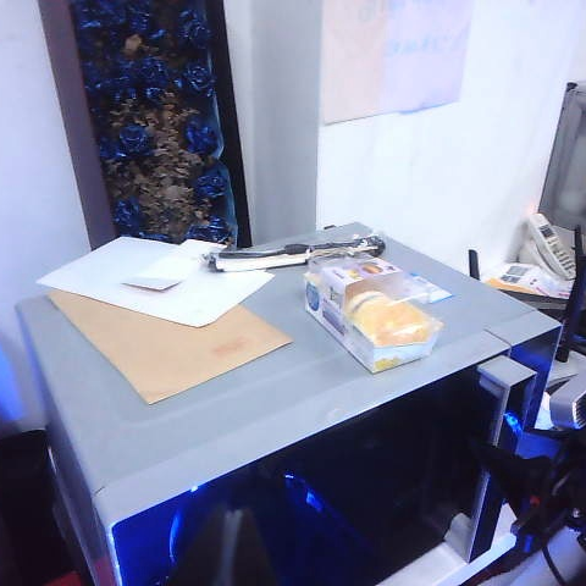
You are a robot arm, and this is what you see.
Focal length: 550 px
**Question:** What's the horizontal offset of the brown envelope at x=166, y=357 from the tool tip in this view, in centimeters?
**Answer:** Left: 9.7 centimeters

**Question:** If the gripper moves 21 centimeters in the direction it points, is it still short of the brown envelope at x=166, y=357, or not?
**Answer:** Yep

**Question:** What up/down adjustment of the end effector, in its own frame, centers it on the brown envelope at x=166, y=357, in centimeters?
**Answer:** Down: 19.9 centimeters

